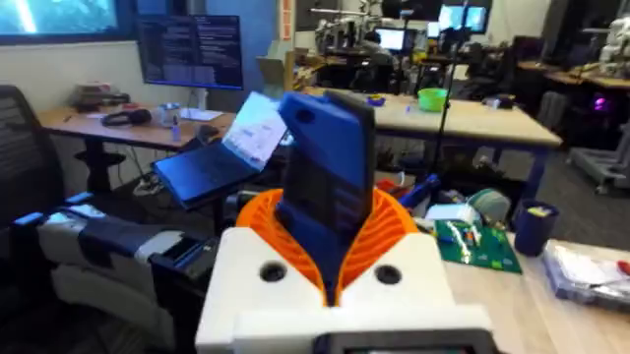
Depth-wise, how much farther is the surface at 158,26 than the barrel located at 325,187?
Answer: roughly 1.72 m
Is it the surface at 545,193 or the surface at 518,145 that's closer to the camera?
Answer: the surface at 518,145
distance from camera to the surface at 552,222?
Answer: roughly 0.75 m
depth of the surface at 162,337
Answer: roughly 0.39 m
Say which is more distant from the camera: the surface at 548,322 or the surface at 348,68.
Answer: the surface at 348,68
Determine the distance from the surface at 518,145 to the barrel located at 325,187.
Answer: roughly 2.26 m
